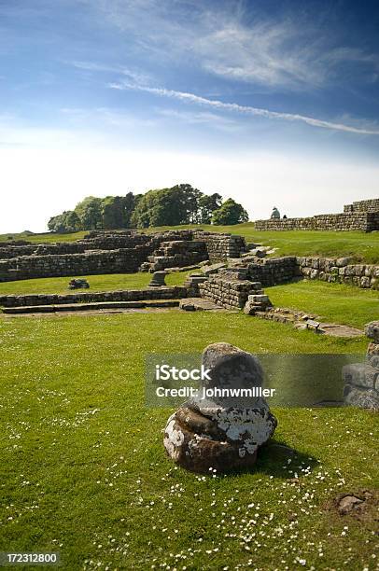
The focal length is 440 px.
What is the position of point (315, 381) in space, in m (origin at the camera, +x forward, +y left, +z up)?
(10.73, -3.06, -2.32)

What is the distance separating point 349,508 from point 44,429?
5640mm

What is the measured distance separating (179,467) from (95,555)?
6.38 feet

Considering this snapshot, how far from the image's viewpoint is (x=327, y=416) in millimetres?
8930

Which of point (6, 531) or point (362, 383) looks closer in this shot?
point (6, 531)

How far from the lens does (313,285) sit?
22.7 m

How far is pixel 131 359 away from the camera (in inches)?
509

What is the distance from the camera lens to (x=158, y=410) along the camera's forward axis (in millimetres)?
9438

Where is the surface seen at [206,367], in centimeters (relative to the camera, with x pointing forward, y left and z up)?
(749, -29, -138)

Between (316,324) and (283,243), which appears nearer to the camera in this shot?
(316,324)

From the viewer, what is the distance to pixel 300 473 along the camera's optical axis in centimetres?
698

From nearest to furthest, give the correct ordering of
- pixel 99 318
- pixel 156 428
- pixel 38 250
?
pixel 156 428
pixel 99 318
pixel 38 250

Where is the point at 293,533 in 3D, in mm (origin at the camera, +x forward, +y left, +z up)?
(5773, -1357, -3232)

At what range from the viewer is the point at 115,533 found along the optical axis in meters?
5.93

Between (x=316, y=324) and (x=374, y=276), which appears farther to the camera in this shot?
(x=374, y=276)

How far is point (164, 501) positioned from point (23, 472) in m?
2.50

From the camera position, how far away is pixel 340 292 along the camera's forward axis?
20625 mm

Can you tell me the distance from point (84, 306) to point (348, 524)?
18.6m

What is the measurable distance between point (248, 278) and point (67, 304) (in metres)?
9.85

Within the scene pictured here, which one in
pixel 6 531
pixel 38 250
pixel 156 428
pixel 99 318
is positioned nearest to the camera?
pixel 6 531

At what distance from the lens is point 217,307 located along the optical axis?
2147 centimetres

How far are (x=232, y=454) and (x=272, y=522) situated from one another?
1254mm

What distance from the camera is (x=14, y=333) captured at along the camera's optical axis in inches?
670
